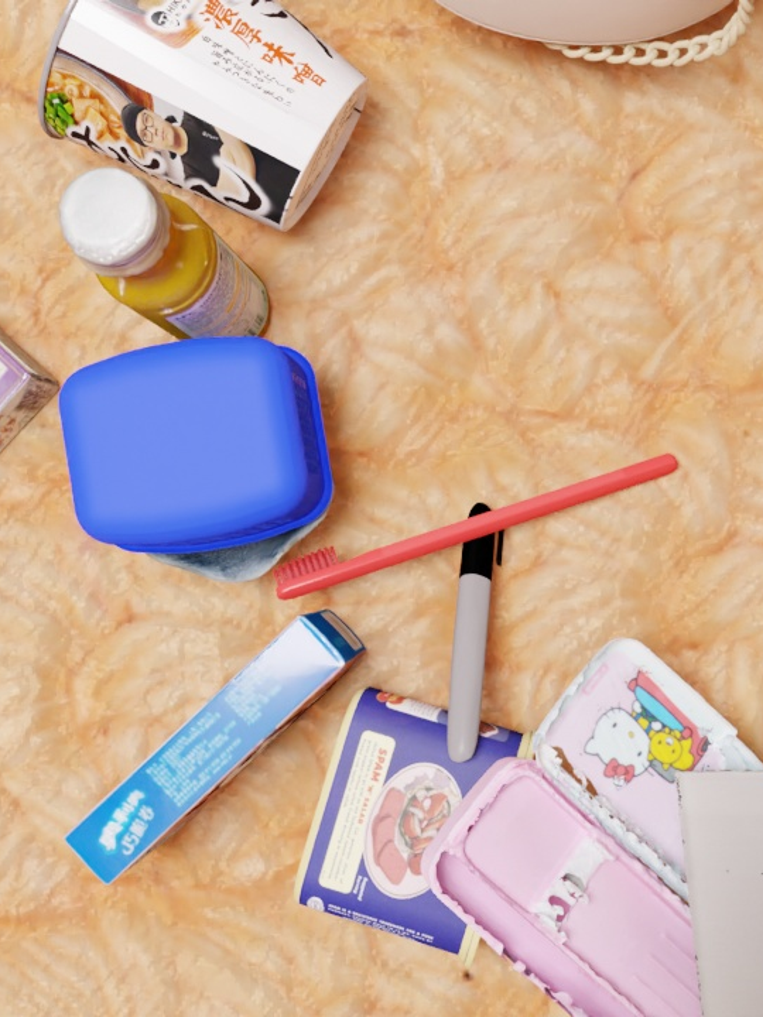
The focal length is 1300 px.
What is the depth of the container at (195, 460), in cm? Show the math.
Opposite edges: (64, 446), (328, 446)
True span ≈ 12.1 cm
Apparent span = 328 - 64 = 264 px
Distance from the camera = focal length * true span / apparent span = 1300 * 12.1 / 264 = 59.6 cm
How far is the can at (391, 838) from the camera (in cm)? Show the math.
Opposite edges: (440, 707), (373, 928)
True span ≈ 11.4 cm
Apparent span = sqrt((440 - 373)^2 + (928 - 707)^2) = 231 px
Distance from the camera = focal length * true span / apparent span = 1300 * 11.4 / 231 = 64.2 cm
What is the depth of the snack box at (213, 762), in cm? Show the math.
Opposite edges: (86, 865), (344, 622)
True span ≈ 17.2 cm
Apparent span = sqrt((344 - 86)^2 + (865 - 622)^2) = 354 px
Distance from the camera = focal length * true span / apparent span = 1300 * 17.2 / 354 = 63.2 cm
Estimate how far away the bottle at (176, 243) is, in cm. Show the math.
Opposite edges: (85, 171), (249, 335)
True span ≈ 10.6 cm
Apparent span = sqrt((249 - 85)^2 + (335 - 171)^2) = 232 px
Distance from the camera = focal length * true span / apparent span = 1300 * 10.6 / 232 = 59.4 cm
